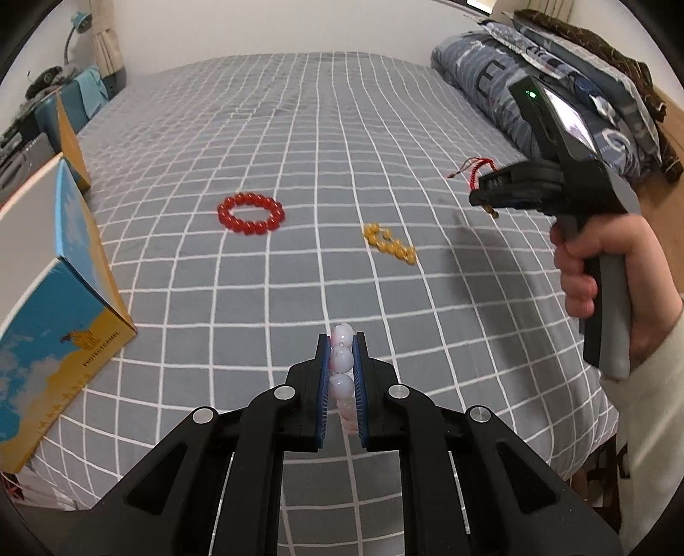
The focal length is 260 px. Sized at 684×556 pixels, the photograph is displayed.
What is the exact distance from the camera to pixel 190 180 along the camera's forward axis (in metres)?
0.315

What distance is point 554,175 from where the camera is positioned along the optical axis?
11.3cm

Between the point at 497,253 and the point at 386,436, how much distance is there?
0.298 m

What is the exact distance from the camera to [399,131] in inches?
18.93

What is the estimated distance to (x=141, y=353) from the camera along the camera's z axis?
180mm

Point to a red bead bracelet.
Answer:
[251,213]

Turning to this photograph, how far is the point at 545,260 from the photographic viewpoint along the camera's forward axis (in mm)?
292

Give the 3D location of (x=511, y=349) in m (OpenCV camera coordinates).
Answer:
(0.171, 0.068, 0.216)

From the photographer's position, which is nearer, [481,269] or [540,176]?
[540,176]

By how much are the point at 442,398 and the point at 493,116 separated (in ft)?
2.854

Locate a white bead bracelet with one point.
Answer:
(342, 364)

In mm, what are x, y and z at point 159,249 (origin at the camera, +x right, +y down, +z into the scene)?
(-198, -35, 238)

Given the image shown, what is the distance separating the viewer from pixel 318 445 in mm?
63

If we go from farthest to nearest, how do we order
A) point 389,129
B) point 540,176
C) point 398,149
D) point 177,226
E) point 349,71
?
point 349,71 → point 389,129 → point 398,149 → point 177,226 → point 540,176

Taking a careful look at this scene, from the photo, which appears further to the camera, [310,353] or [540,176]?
[310,353]

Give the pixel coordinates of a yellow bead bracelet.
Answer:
(389, 244)

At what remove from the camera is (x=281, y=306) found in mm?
221

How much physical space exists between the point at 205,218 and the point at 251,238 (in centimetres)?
7.1

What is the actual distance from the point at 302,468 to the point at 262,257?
188mm

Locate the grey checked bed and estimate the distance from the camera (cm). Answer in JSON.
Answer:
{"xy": [299, 128], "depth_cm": 43.9}

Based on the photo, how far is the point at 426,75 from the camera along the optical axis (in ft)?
2.493
